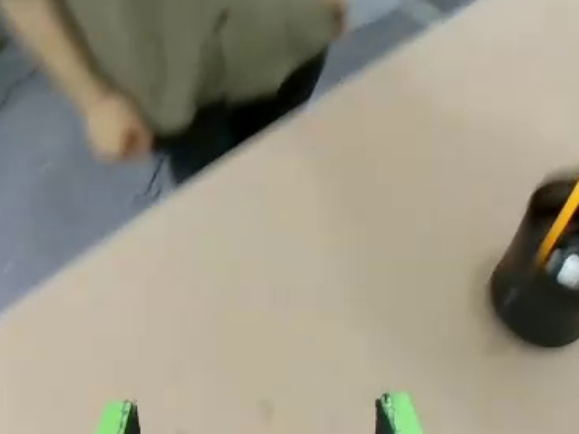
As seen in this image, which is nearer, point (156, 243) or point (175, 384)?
point (175, 384)

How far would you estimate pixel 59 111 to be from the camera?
1.768 meters

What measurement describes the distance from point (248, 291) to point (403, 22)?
5.384 feet

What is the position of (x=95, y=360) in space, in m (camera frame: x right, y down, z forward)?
(-0.135, 0.099, 0.374)

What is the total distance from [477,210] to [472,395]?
0.143m

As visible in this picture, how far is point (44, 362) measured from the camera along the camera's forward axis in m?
0.376

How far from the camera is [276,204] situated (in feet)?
1.427

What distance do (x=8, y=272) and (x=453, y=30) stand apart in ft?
4.335

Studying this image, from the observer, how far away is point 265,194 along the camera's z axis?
44.1 centimetres

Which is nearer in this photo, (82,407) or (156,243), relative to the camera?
(82,407)

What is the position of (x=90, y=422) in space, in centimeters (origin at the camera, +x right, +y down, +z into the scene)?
(-13.2, 13.7, 35.0)

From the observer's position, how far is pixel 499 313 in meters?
0.365

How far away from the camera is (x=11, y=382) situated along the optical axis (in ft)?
1.208

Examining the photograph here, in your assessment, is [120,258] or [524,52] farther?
[524,52]

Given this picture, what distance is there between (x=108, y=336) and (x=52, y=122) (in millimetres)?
1551

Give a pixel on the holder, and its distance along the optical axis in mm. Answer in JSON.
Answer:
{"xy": [556, 297], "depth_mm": 302}

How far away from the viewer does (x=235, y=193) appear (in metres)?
0.444

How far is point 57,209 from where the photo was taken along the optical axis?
5.027 ft
